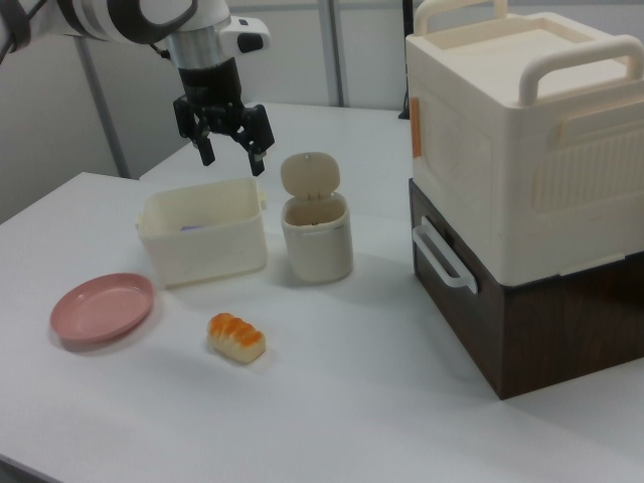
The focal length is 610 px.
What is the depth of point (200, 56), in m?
0.751
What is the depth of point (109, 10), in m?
0.636
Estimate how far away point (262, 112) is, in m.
0.813
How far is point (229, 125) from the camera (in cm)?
82.7
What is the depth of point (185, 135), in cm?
88.9
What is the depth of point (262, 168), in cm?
86.3
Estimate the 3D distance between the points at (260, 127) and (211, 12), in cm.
15.5
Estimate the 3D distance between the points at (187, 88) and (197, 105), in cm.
2.5
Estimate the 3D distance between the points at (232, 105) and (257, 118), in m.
0.037
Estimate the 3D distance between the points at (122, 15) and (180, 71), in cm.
15.7
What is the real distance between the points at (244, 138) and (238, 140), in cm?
0.7
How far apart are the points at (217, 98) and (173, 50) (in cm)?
7.9
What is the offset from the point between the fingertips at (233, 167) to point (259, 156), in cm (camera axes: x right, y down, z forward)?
4.2, -1.0, -4.7
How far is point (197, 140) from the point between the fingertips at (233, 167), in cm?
6.4
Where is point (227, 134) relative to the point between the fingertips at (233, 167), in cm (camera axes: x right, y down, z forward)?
-0.1, -4.0, -5.2
